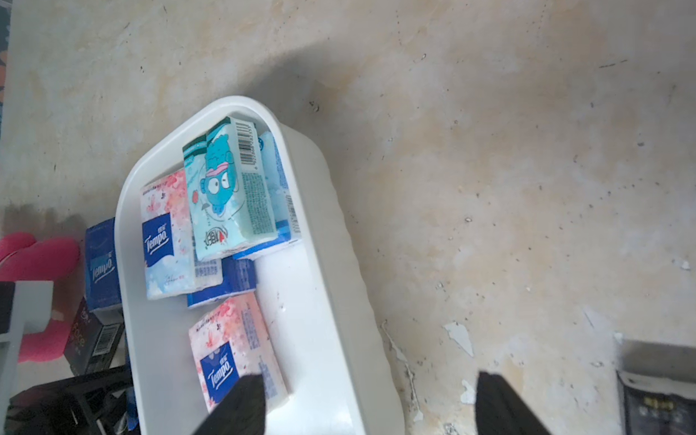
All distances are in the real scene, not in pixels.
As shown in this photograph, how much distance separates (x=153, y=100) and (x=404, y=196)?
27.9cm

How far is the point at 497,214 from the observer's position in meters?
0.210

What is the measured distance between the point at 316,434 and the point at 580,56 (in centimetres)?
26.9

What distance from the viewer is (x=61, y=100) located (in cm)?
45.7

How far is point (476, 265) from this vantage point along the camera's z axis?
216 millimetres

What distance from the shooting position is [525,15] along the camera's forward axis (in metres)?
0.203

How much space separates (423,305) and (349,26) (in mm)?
185

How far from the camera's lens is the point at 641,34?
178 millimetres

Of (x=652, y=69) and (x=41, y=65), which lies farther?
(x=41, y=65)

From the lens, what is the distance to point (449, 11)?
0.224 meters

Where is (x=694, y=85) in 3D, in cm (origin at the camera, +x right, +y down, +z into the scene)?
(16.3, -5.8, 16.9)

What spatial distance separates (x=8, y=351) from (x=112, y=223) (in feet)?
0.416

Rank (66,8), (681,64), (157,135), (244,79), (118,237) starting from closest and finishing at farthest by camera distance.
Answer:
(681,64), (118,237), (244,79), (157,135), (66,8)

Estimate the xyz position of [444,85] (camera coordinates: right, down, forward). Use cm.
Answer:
(6.0, -7.7, 22.5)

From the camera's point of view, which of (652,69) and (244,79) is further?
(244,79)

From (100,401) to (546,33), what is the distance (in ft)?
1.201

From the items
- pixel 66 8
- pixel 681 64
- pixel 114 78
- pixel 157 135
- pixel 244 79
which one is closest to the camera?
pixel 681 64

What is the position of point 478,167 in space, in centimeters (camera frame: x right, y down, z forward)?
(7.7, -2.8, 21.6)

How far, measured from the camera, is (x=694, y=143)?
0.555 ft

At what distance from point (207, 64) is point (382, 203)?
20.9cm

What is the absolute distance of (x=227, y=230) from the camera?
0.226 meters

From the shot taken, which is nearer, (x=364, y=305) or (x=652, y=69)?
(x=652, y=69)

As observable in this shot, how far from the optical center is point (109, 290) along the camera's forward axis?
0.338 meters
